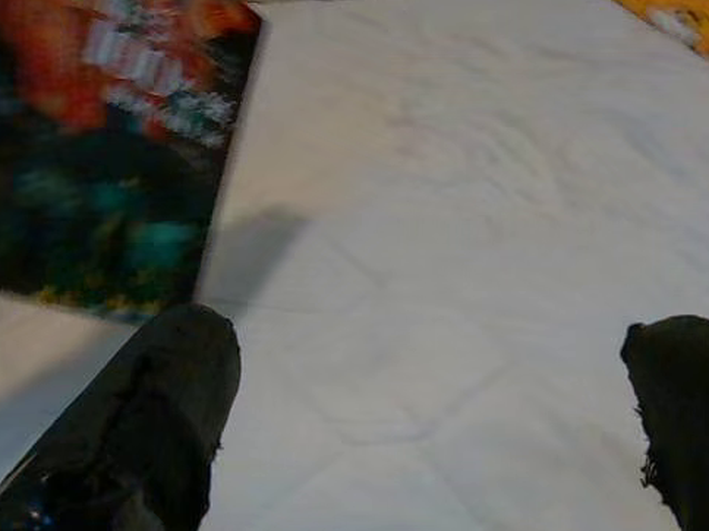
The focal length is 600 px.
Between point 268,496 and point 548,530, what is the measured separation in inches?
5.13

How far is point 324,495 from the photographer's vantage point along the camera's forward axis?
280mm

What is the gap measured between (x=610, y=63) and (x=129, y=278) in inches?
23.37

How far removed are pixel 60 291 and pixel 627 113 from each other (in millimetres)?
510

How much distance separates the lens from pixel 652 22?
76.3 cm

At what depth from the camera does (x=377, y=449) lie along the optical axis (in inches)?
11.56

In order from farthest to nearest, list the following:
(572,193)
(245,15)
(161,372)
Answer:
(572,193) → (245,15) → (161,372)

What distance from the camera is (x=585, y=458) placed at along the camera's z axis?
27.6cm

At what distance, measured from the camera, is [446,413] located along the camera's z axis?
30.5cm

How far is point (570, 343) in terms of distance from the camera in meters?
0.331

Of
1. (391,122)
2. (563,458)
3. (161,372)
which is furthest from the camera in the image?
(391,122)

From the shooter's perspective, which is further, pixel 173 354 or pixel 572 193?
pixel 572 193

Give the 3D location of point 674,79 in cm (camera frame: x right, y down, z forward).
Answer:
(33.6, -19.5, 61.1)

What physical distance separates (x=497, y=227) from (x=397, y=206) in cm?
8.3

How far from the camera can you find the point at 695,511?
7.8 cm

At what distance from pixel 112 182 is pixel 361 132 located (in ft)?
1.098

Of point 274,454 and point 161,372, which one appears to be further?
point 274,454

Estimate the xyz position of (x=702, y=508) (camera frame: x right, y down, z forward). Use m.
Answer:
(0.047, 0.033, 0.077)

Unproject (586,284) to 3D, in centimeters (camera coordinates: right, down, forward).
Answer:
(14.8, 1.2, 37.0)

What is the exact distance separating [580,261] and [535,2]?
0.680 m

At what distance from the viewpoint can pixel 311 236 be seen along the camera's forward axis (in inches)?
17.81

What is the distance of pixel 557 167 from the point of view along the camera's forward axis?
498 millimetres

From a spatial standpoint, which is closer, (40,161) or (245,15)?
(40,161)
